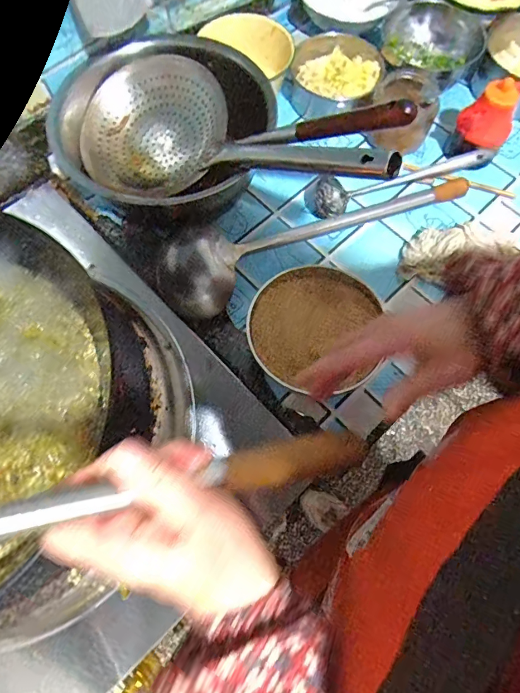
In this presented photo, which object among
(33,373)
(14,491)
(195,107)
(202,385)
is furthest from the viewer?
(195,107)

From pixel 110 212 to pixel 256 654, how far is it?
0.538m

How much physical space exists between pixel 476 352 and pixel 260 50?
61.8 cm

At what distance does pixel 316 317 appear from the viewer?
463mm

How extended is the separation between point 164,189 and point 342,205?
24.6 cm

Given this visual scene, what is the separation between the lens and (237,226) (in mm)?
585

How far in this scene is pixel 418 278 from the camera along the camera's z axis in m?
0.552

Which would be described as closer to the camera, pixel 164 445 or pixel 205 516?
pixel 205 516

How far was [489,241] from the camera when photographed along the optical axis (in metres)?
0.554

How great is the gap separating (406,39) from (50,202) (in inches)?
23.50

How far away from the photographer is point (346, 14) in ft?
2.382

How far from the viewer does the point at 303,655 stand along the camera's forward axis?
0.202 m

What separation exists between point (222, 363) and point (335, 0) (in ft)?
2.218

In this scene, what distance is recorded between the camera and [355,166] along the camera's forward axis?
36.4 cm

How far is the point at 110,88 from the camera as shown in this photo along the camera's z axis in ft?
1.840

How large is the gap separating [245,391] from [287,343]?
0.094 m

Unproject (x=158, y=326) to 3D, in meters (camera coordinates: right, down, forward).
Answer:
(-0.128, -0.025, 0.531)

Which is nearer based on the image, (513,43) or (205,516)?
(205,516)

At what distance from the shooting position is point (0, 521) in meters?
0.184

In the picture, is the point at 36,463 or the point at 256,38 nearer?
the point at 36,463

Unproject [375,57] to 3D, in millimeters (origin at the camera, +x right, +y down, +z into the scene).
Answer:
(171, -428, 623)

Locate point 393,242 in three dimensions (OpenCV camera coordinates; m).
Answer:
(0.187, -0.145, 0.589)

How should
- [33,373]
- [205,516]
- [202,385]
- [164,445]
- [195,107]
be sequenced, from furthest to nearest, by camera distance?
[195,107]
[202,385]
[33,373]
[164,445]
[205,516]
